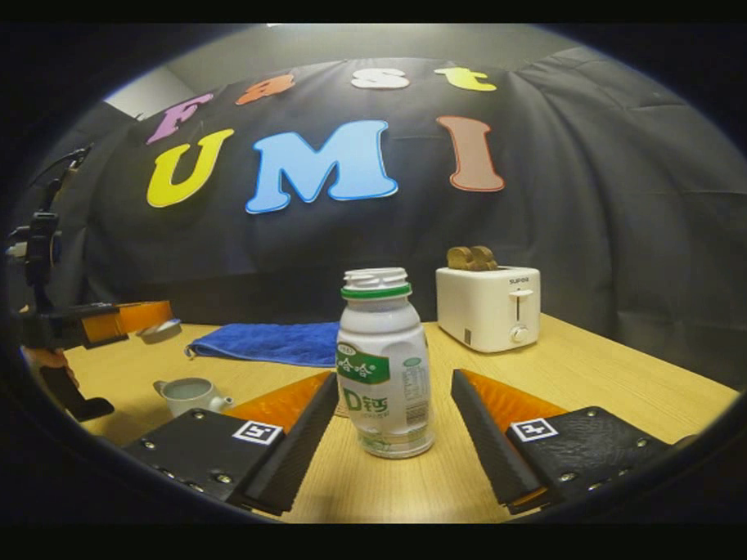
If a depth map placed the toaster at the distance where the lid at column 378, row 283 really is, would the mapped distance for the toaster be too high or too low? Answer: too low
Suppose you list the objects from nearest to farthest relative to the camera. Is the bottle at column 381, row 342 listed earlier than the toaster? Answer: yes
